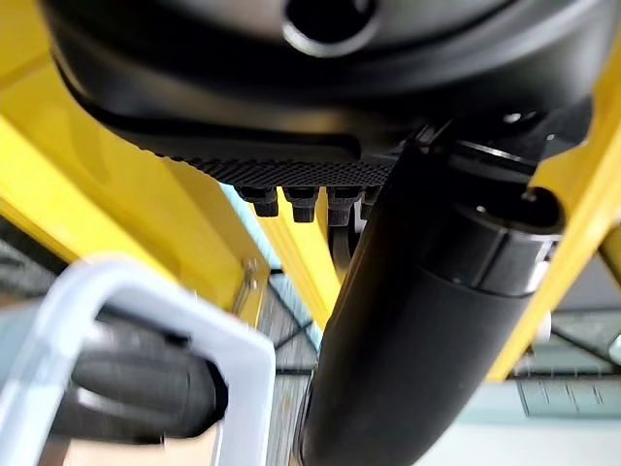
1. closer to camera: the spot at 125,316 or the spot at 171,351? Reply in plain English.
The spot at 125,316, I think.
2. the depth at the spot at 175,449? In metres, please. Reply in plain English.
Roughly 0.407 metres from the viewpoint.
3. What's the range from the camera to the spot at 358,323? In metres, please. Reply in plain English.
The spot at 358,323 sits about 0.066 metres away.
